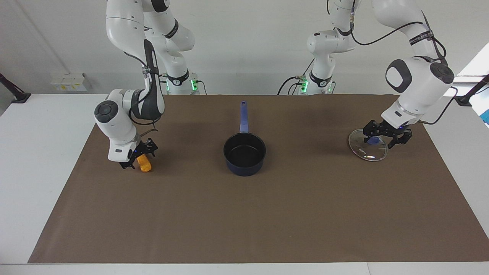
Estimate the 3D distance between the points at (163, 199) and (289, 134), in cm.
61.4
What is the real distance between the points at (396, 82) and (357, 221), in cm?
49.9
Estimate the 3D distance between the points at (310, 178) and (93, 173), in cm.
88.8
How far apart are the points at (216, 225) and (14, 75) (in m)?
2.170
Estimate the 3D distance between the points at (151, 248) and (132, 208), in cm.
17.2
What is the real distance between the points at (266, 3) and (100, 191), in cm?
138.8
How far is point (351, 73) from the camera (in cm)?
194.0
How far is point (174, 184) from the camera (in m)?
0.939
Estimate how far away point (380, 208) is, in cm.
88.9
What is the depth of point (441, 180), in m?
0.967
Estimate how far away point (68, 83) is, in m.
1.864
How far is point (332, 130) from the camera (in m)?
1.103
